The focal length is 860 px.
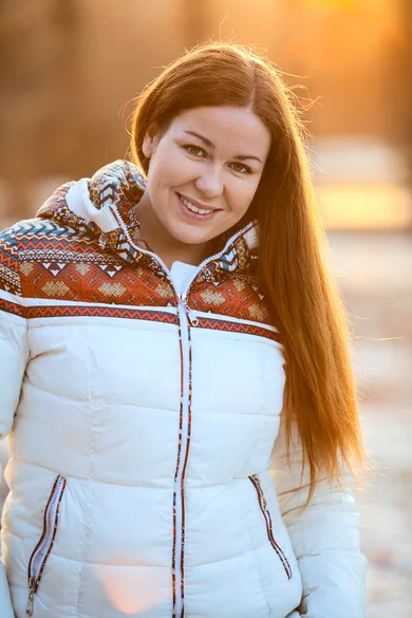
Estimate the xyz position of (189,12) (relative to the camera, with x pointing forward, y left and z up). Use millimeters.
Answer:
(19903, 377, 6833)

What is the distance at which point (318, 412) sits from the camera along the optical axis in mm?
2535

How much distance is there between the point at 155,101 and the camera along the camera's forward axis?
8.27ft

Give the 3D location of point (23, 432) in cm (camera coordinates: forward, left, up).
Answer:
(227, 48, -33)

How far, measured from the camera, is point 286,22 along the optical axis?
808 inches

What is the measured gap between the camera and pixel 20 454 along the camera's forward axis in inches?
90.0

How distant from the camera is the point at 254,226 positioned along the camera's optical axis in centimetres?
262

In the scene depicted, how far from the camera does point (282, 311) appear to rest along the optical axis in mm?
2520

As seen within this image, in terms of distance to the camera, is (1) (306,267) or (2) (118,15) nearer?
(1) (306,267)

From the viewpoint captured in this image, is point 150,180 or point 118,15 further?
point 118,15

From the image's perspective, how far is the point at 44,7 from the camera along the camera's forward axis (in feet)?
59.0

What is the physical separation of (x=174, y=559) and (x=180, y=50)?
18.6 metres

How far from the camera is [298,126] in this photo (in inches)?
105

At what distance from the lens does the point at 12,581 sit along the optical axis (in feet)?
7.38

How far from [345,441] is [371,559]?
6.94ft

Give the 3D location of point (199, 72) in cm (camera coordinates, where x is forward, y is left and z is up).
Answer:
(240, 2, 66)

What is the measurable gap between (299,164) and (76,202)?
26.9 inches

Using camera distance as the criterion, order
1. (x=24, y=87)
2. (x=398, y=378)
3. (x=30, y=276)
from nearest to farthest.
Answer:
1. (x=30, y=276)
2. (x=398, y=378)
3. (x=24, y=87)

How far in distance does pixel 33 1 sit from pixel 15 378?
16783 mm

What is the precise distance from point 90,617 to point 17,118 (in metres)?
17.2

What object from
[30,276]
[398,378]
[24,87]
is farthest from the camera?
[24,87]

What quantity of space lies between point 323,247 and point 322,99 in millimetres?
21246

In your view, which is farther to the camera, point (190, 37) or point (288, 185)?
point (190, 37)
